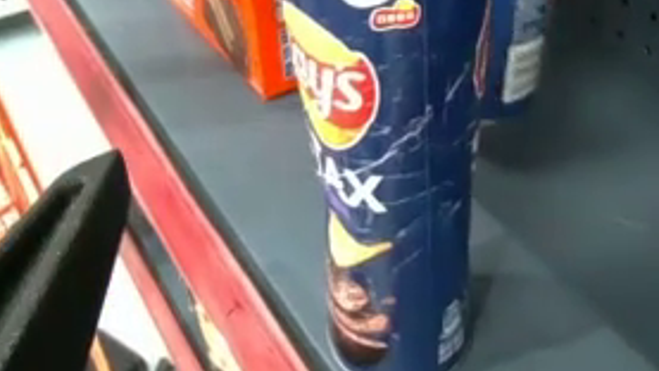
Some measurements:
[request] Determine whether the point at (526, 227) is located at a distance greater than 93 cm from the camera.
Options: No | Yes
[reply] No
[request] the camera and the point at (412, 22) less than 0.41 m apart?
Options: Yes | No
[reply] Yes
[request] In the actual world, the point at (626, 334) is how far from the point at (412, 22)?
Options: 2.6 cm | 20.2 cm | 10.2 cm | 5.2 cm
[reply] 20.2 cm
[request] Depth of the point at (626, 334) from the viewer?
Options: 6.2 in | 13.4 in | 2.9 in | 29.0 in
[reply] 13.4 in
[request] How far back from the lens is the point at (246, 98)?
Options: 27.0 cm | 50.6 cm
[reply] 50.6 cm
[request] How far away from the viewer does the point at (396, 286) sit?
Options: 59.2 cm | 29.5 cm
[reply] 29.5 cm
